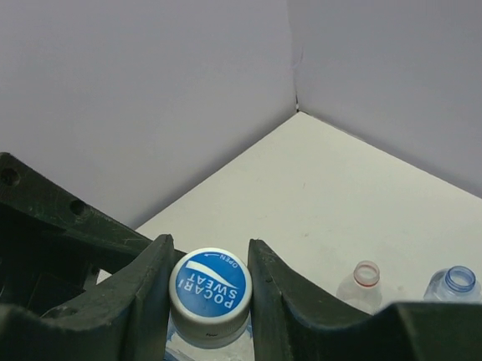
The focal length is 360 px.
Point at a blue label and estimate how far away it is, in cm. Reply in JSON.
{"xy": [211, 282], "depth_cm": 12.6}
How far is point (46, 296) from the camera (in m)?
0.178
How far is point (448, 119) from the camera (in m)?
0.644
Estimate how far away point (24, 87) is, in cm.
55.5
